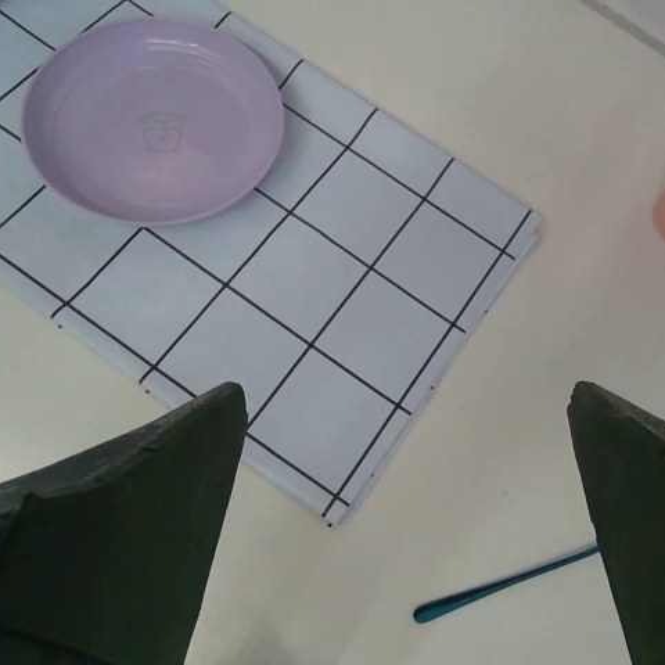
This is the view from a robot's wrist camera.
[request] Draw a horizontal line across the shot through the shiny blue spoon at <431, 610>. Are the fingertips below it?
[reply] No.
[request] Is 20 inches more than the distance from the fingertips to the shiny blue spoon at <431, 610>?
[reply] Yes.
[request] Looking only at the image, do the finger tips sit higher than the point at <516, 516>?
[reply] Yes.
